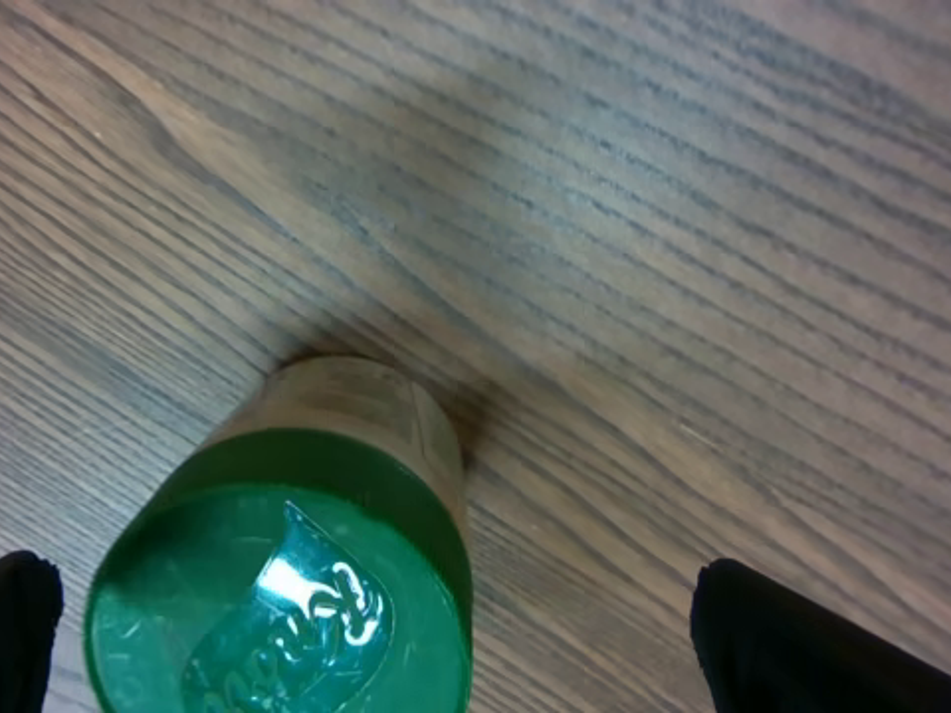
Horizontal alignment with the green lid seen at (282, 595) requires moving which way, left or right?
1) right 2) left
2) left
